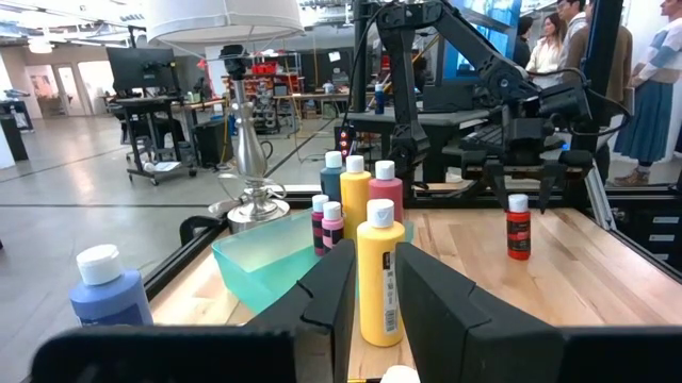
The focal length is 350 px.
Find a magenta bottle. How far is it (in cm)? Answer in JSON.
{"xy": [385, 185], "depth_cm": 48.1}
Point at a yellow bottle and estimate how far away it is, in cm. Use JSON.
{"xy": [379, 232], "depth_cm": 34.6}
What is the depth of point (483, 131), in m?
0.584
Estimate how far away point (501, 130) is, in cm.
55.0
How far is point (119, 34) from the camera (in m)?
4.914
